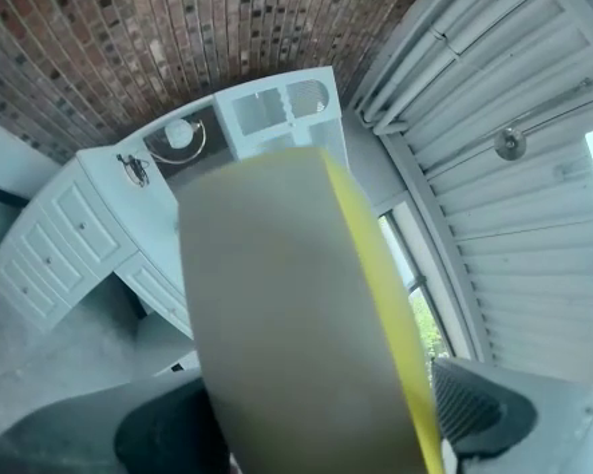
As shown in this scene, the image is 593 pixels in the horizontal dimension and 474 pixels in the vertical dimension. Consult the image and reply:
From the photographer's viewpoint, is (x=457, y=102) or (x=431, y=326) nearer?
(x=457, y=102)

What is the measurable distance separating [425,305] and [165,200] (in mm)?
2739

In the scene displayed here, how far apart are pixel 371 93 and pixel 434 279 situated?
200.3 centimetres

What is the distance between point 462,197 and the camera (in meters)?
1.49

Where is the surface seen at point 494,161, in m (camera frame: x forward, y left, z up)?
(1.067, -1.466, 0.635)

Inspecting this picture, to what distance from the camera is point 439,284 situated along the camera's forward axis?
184.9 centimetres

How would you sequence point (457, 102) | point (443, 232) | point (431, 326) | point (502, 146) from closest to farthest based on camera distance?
point (502, 146) → point (457, 102) → point (443, 232) → point (431, 326)

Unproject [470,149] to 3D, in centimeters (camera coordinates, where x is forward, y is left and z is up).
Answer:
(122.1, -136.3, 76.2)

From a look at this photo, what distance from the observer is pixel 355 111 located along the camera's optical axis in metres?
1.79

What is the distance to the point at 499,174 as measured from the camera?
3.484 ft

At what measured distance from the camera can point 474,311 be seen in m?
1.67

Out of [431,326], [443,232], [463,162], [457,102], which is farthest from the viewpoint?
[431,326]

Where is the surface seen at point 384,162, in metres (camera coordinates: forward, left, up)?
(1.884, -0.872, 0.777)

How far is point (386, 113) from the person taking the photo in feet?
4.64

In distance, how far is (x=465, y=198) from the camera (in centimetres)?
146.3

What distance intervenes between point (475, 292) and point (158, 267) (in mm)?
2778

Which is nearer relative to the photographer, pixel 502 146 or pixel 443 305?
pixel 502 146

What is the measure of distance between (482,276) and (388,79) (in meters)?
2.08

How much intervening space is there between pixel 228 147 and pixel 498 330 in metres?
3.41

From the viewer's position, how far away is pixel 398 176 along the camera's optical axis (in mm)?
1890

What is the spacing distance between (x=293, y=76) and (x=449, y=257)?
204.7cm

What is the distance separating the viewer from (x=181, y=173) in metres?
1.56

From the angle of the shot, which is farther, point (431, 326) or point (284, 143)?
point (431, 326)
